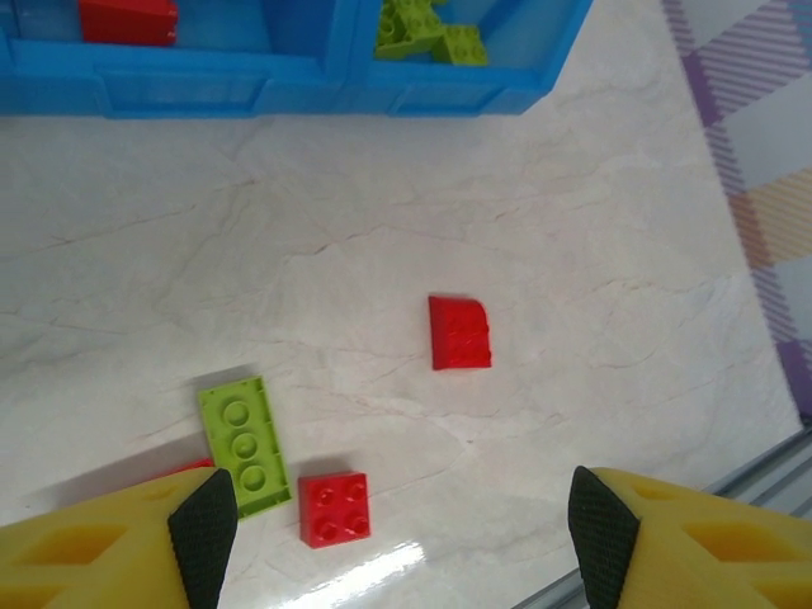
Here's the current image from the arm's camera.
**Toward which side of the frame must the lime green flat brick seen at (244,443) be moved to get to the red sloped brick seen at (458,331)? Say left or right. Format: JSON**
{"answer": "right"}

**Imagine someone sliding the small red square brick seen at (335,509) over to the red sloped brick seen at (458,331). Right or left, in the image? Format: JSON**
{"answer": "right"}

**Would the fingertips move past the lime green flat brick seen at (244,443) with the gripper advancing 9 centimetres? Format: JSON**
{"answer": false}

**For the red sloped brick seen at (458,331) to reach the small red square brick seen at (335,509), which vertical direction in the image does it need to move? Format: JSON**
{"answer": "down"}

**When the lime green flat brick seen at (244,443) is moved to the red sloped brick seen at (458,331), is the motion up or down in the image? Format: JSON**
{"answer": "up"}

